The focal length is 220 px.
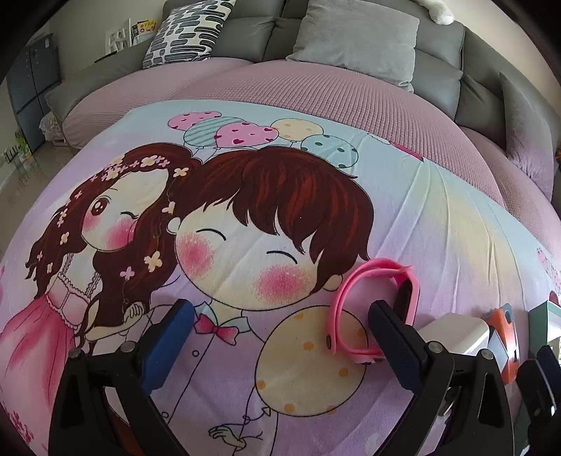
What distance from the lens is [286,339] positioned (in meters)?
0.11

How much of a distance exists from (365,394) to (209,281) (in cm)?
11.0

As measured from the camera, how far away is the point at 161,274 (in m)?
0.12

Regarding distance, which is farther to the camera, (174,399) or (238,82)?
(238,82)

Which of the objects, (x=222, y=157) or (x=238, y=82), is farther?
(x=238, y=82)

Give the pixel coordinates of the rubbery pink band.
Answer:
[335, 315]

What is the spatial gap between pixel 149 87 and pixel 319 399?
0.70 meters

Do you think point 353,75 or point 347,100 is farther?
point 353,75

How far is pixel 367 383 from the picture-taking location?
0.305ft

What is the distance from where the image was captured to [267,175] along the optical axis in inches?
6.31

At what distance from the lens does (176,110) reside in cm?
23.7

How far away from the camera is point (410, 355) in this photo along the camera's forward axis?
6.4 cm

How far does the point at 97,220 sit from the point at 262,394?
0.17 m

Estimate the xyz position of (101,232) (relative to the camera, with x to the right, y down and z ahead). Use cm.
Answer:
(-13.7, -0.7, 12.4)

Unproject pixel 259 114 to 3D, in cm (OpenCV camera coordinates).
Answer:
(-2.5, -15.5, 23.0)

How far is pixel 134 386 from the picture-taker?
45mm

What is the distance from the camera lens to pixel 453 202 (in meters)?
0.17

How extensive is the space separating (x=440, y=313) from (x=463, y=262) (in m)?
0.06
